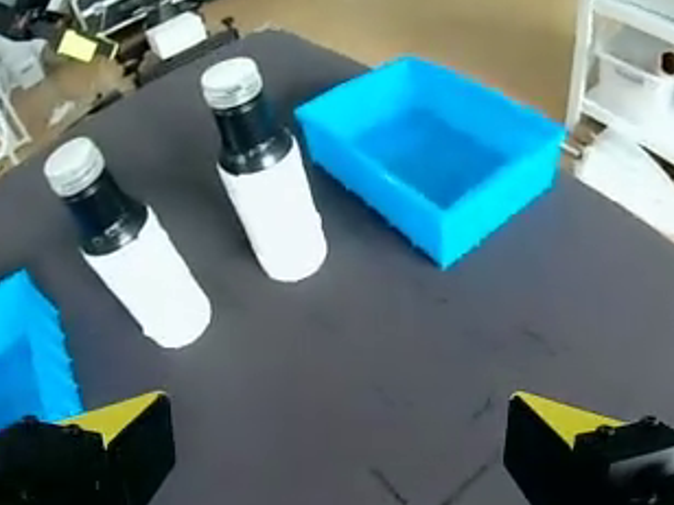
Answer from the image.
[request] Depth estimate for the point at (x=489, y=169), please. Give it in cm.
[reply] Close to 46.6 centimeters.
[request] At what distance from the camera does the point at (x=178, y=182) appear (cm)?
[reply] The depth is 55.0 centimeters.
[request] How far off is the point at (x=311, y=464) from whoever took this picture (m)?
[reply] It's 0.308 meters away.
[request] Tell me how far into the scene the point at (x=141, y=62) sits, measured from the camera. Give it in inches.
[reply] It's roughly 99.8 inches from the lens.
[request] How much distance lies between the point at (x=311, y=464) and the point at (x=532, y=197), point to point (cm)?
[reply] They're about 31.5 centimeters apart.
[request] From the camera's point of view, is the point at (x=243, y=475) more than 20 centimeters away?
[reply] Yes.
